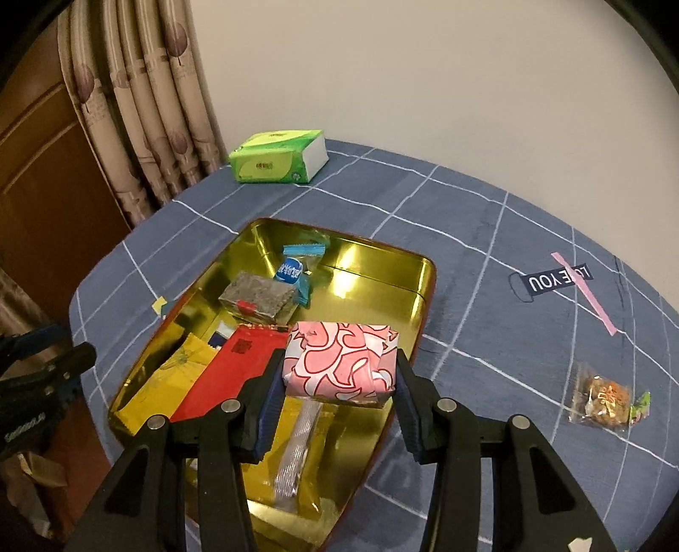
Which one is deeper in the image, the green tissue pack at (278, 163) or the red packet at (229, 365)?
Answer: green tissue pack
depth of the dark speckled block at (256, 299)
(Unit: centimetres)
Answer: 20.6
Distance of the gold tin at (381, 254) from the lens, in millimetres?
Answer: 212
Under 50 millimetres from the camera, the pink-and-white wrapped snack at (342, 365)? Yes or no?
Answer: No.
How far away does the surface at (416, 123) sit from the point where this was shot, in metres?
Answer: 0.360
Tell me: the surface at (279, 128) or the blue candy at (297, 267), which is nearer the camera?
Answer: blue candy at (297, 267)
